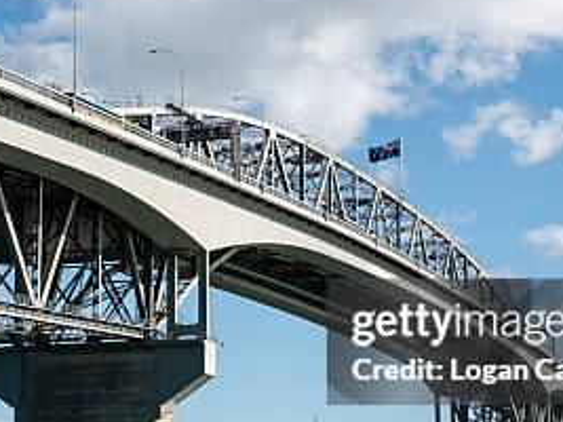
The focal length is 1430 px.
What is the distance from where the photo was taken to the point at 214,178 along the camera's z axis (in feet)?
231

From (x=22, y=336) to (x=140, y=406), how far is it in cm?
663

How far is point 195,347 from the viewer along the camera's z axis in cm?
6869

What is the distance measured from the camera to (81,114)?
58690mm

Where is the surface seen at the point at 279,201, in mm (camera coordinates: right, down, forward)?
(-124, -516, 77713)

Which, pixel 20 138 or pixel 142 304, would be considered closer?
pixel 20 138

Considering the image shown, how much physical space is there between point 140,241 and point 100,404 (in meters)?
8.60

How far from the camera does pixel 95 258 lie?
69226 mm

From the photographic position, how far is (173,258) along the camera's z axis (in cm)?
7147

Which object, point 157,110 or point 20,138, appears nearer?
point 20,138

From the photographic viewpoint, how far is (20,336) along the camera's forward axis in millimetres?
67279

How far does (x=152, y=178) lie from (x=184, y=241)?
16.5 feet

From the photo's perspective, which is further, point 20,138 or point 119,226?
point 119,226

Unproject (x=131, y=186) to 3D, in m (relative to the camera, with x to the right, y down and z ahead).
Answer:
(-6.74, -1.09, 64.05)

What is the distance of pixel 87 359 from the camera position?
6981 cm

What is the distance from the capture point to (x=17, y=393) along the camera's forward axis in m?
70.7

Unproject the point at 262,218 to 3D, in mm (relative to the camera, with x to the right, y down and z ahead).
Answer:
(-1033, 398, 77176)

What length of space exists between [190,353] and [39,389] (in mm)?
8080

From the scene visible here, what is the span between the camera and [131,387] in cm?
6912

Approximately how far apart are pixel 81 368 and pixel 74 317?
19.9 feet

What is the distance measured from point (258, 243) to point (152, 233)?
870 cm
